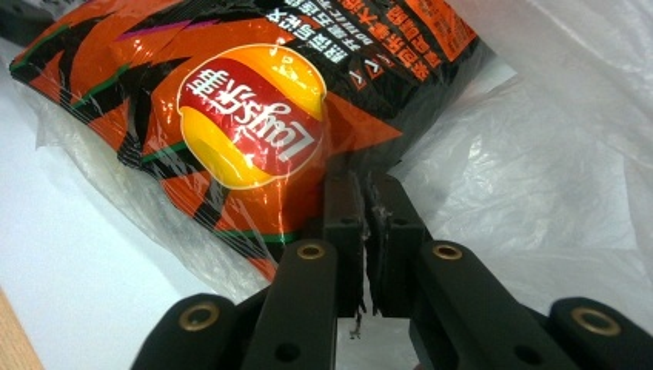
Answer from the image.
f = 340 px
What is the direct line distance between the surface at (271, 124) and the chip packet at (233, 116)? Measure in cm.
1.8
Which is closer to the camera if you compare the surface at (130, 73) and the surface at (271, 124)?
surface at (271, 124)
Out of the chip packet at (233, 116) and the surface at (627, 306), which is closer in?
chip packet at (233, 116)
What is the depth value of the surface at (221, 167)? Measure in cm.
10.8
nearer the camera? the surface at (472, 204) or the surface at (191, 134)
surface at (191, 134)
